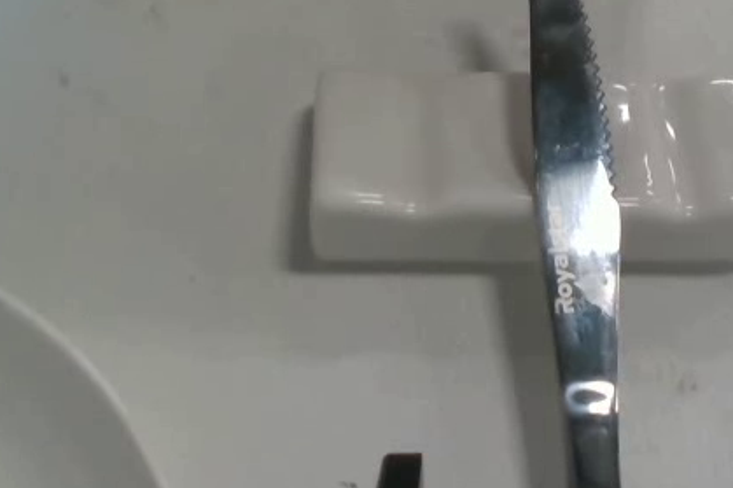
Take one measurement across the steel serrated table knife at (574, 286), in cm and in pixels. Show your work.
Actual size: about 1.5 cm
Edge pixels: (547, 290), (618, 282)
Size in the image = sqrt((618 - 547)^2 + (290 - 282)^2) = 71 px
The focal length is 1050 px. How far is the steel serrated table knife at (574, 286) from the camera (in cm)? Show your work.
Depth = focal length * actual size / size in the image = 1050 * 1.5 / 71 = 22.2 cm
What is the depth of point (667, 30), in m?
0.269
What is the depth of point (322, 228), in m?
0.222
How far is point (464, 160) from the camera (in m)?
0.225
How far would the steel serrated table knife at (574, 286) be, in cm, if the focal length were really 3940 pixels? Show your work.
Depth = focal length * actual size / size in the image = 3940 * 1.5 / 71 = 83.2 cm
